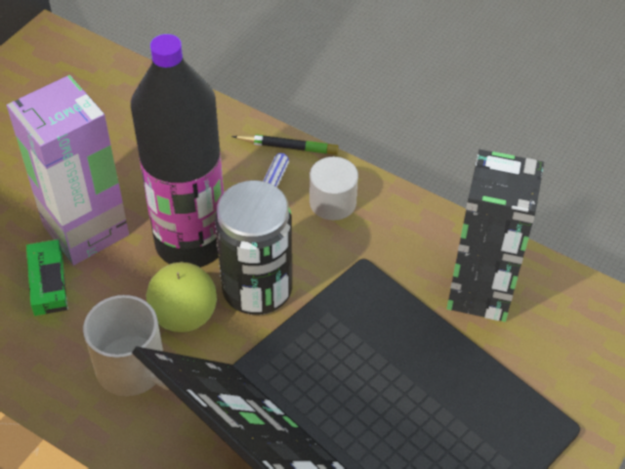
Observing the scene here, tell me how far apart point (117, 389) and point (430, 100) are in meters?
1.742

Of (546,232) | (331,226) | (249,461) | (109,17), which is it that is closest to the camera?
(249,461)

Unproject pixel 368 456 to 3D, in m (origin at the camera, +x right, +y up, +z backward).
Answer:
(0.058, -0.228, -1.104)

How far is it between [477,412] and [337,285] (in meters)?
0.219

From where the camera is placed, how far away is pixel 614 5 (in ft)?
9.744

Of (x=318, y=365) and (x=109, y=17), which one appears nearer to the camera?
(x=318, y=365)

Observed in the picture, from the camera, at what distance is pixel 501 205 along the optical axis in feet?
3.513

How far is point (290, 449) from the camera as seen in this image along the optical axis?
3.352ft

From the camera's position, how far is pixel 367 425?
3.695 feet

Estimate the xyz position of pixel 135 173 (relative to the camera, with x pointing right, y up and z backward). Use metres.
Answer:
(-0.224, 0.077, -1.355)

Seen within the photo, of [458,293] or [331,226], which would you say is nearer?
[458,293]

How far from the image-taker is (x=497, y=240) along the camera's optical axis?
1.114 m

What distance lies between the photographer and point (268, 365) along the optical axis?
1.169m

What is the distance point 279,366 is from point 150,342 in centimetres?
14.8

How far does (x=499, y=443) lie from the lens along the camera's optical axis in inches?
43.95

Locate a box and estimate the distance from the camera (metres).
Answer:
[494, 234], 1.107 metres

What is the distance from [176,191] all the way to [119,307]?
0.139 meters

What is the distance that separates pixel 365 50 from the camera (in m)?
2.849

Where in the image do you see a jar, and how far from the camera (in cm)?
[255, 247], 112.0 cm
